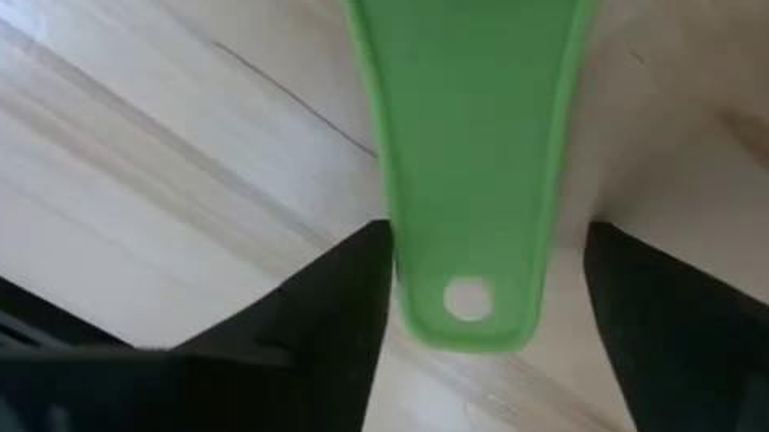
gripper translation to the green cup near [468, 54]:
6 mm to the left; 40 mm up; 10 mm back
